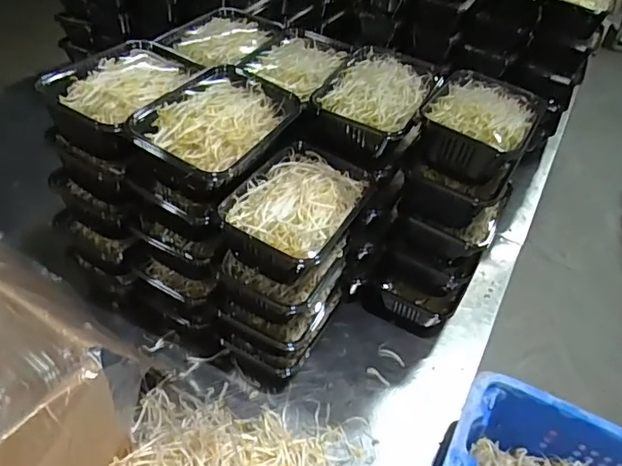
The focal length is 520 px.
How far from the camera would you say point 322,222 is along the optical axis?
0.544m

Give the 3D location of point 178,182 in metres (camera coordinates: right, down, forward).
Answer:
(-0.140, -0.053, 0.546)

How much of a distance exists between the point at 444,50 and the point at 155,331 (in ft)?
2.666

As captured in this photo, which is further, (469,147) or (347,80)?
(347,80)

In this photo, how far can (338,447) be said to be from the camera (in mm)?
621

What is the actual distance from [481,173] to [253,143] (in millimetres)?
253

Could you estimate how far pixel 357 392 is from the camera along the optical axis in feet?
2.259

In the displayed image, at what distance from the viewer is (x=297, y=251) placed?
1.734ft

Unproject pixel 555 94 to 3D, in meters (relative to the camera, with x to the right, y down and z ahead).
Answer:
(0.501, -0.285, 1.052)

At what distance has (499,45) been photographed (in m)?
1.041

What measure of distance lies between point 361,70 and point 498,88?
0.589ft

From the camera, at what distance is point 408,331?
754mm

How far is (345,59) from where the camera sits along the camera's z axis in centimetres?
68.7

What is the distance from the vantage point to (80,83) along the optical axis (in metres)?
0.567

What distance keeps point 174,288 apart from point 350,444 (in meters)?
0.289

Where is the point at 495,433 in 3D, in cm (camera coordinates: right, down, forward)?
(24.8, 27.1, 69.3)

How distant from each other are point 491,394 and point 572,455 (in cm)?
12.5

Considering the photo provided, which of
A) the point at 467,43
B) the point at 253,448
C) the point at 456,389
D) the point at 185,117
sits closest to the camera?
the point at 185,117

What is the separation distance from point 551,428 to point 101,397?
52.1cm

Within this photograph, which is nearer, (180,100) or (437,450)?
(180,100)

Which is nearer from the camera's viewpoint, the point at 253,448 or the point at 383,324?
the point at 253,448

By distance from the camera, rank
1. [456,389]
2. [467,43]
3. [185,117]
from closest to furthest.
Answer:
[185,117] → [456,389] → [467,43]

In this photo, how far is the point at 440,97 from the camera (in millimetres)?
629
